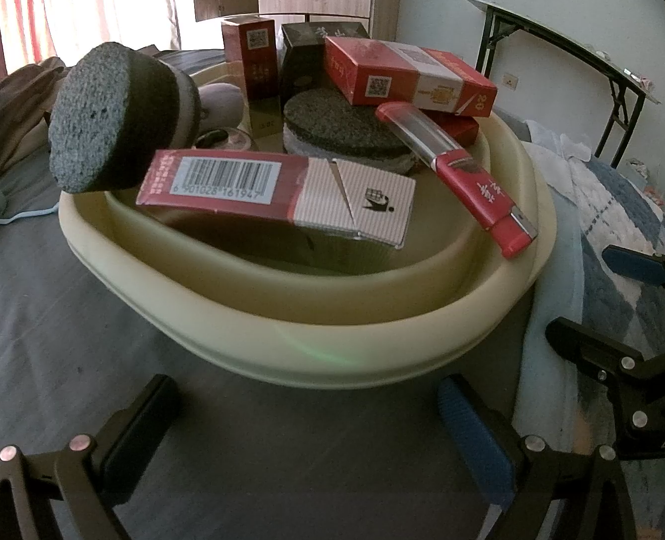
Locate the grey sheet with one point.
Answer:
[12, 337]

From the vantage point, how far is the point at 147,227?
0.320ft

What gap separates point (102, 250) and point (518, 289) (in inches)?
5.65

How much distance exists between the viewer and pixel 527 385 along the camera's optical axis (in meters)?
0.135

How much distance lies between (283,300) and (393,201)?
45 millimetres

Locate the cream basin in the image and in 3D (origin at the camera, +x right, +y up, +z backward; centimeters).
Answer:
(360, 341), at (0.7, -1.7, -7.3)

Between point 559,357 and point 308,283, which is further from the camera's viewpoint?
point 559,357

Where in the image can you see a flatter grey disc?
(345, 129)

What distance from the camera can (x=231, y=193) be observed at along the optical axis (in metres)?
0.090

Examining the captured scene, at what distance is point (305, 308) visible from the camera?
0.093m

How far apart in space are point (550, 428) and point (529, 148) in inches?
10.58

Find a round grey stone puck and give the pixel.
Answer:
[110, 122]

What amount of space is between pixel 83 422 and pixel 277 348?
0.388 ft

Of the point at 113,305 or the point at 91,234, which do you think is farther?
the point at 113,305

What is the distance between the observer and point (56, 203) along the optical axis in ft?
0.586

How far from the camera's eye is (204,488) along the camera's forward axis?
91mm

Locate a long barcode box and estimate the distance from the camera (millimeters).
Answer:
[275,196], 89 millimeters

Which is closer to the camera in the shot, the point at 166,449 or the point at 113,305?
the point at 166,449

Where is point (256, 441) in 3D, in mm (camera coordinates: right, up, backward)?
(-30, -69, -107)

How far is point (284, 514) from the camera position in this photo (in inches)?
3.51

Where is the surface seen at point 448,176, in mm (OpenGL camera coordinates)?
(44, 36, -107)

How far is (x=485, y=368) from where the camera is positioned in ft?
0.472

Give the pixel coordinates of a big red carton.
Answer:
(409, 79)
